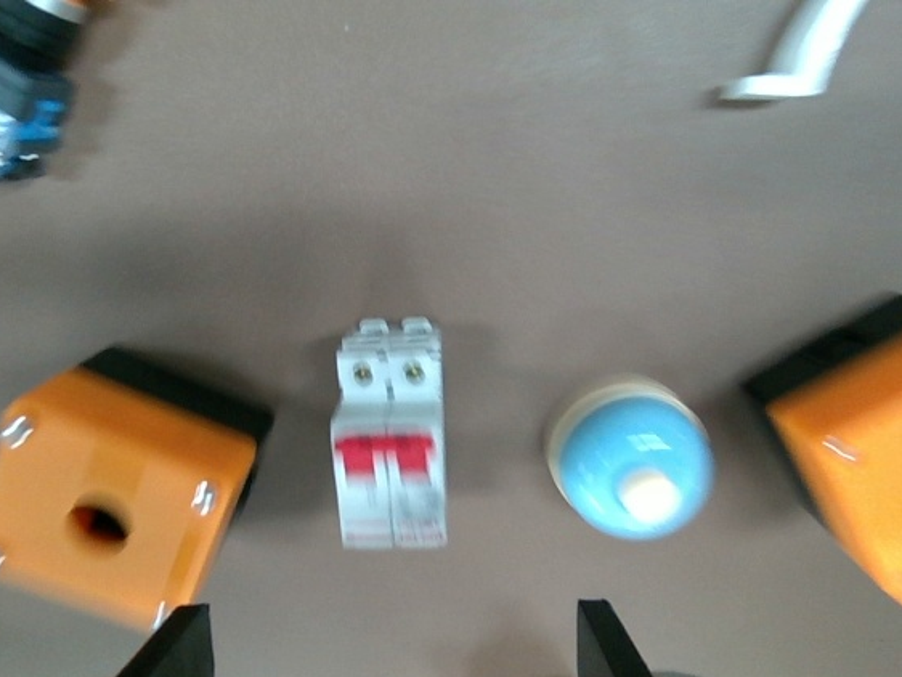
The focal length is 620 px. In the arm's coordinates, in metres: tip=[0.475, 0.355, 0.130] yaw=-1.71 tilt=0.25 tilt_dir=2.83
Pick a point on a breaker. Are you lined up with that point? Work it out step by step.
Breaker: pixel (390, 456)
Going straight down, the gripper lands at: (408, 514)
Offset right in the picture: about -0.005 m
Offset up in the picture: about 0.023 m
Picture right, in the arm's axes = (cos(yaw), sin(yaw)) = (cos(-1.71), sin(-1.71)) = (-0.139, -0.990)
Picture up, in the arm's axes = (-sin(yaw), cos(yaw)) = (0.990, -0.139)
Move = offset right * picture right + offset up * picture up = -0.005 * (-0.139, -0.990) + 0.023 * (0.990, -0.139) = (0.023, 0.002) m
Target = tip + move = (0.475, 0.355) + (0.023, 0.002) = (0.498, 0.357) m
Length of the move = sqrt(0.023^2 + 0.002^2) = 0.023 m
Lined up (within 0.02 m)? 0.023 >= 0.02, so no
